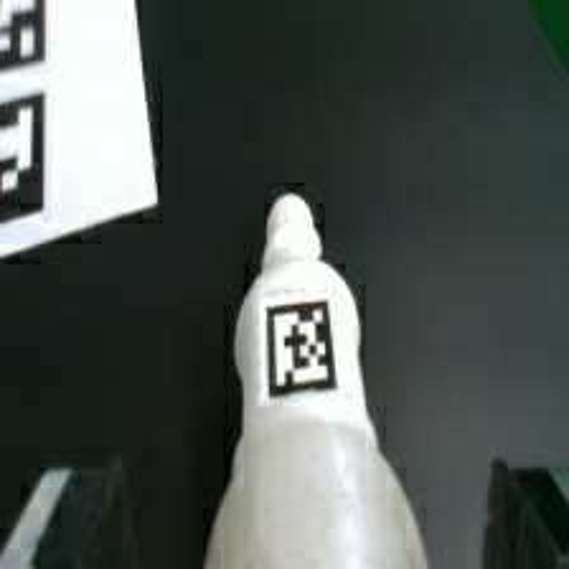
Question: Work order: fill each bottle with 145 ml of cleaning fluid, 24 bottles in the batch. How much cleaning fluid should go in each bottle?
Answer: Each bottle should get 145 ml of cleaning fluid.

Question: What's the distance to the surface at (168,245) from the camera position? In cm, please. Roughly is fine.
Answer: 19 centimeters from the camera.

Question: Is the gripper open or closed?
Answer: Open

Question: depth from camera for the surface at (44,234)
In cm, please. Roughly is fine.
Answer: Around 18 centimeters.

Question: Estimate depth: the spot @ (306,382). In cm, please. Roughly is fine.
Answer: Maybe 12 centimeters.

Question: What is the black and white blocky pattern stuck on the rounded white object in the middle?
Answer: A square marker tag

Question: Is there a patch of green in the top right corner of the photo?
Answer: Yes, there is a patch of green in the top right corner.

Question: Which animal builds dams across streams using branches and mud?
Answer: A beaver

